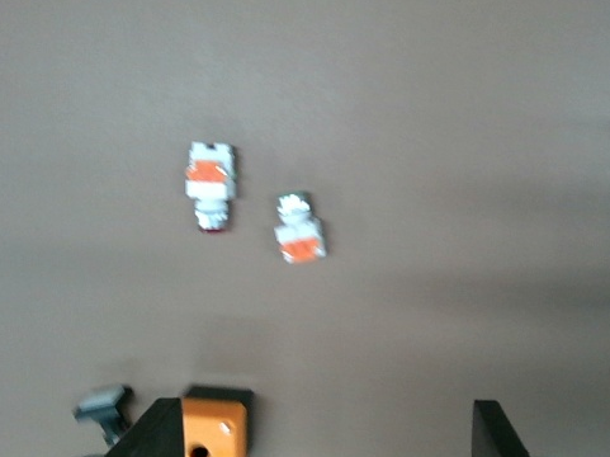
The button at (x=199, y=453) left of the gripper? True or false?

True

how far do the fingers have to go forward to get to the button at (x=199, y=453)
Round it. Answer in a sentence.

The button at (x=199, y=453) lies ahead of the gripper tips, along the gripper axis, by 30 cm.

